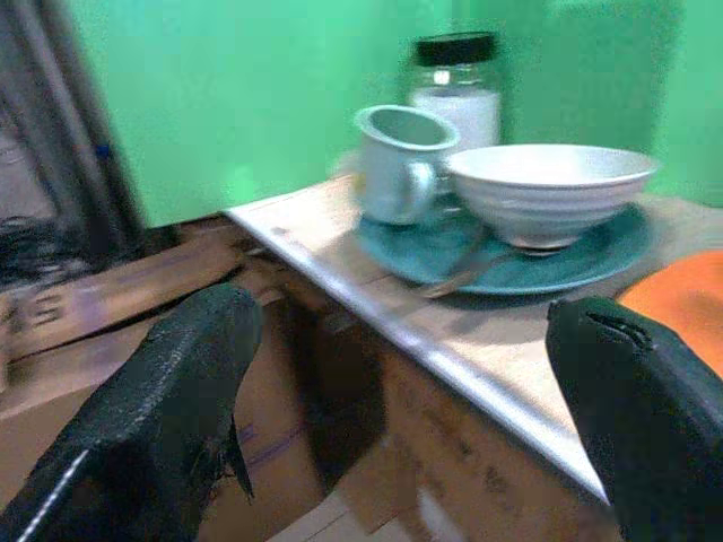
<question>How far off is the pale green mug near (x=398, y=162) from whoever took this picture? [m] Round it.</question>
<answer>0.32 m</answer>
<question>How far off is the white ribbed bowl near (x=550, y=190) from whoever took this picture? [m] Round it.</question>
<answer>0.27 m</answer>
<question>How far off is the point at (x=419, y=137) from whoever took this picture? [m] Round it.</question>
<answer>0.36 m</answer>
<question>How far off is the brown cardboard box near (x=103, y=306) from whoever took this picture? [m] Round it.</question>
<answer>0.59 m</answer>
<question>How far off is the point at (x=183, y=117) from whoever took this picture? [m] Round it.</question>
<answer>0.43 m</answer>
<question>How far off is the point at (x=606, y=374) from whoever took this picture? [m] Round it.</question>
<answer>0.08 m</answer>
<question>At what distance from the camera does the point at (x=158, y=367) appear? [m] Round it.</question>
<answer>0.06 m</answer>
